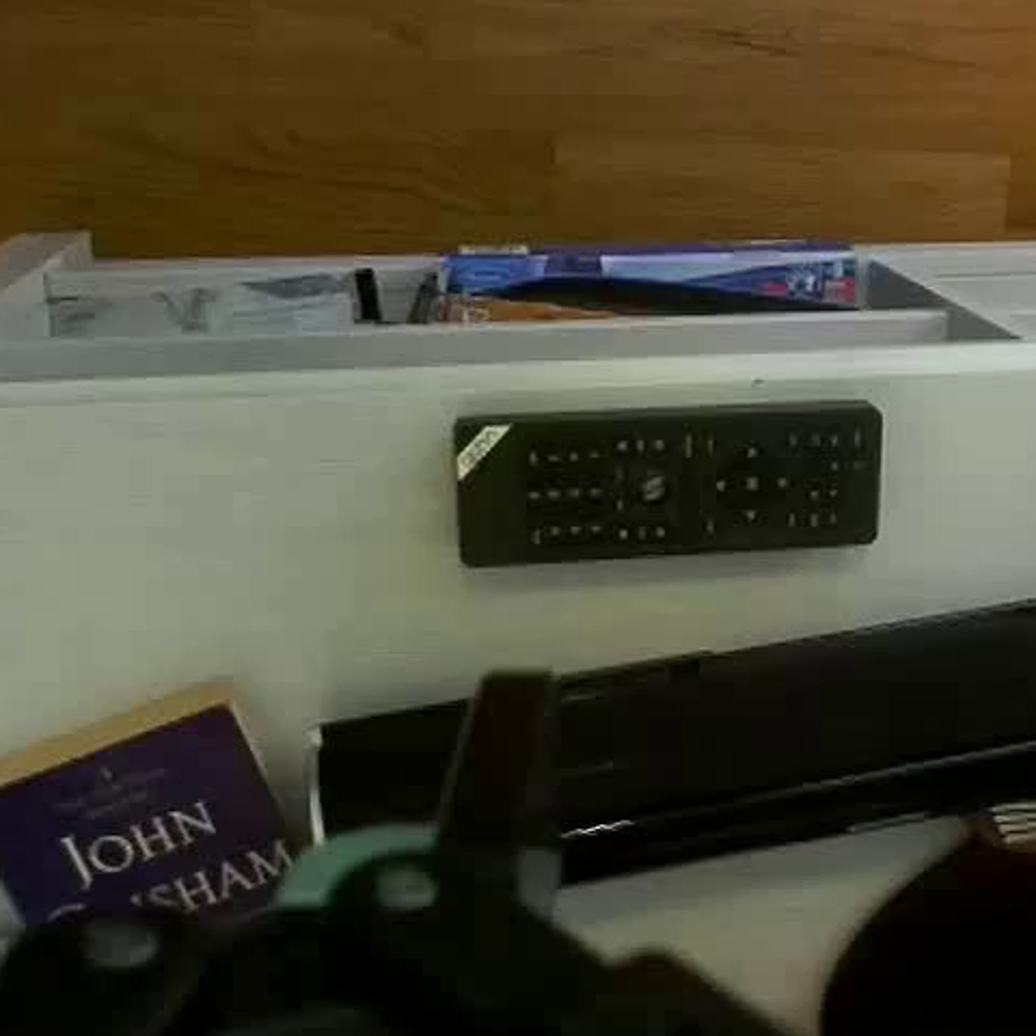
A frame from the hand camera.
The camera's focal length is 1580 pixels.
Query: More than 11 cm wide: is that true of the remote at pixel (665, 486)? (Y/N)
Don't guess: give 'not visible' if it isn't shown.
Result: N
Query: Is there a purple book in this image? (Y/N)
Result: Y
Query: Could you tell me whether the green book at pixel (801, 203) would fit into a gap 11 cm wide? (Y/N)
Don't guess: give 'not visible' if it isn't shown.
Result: not visible
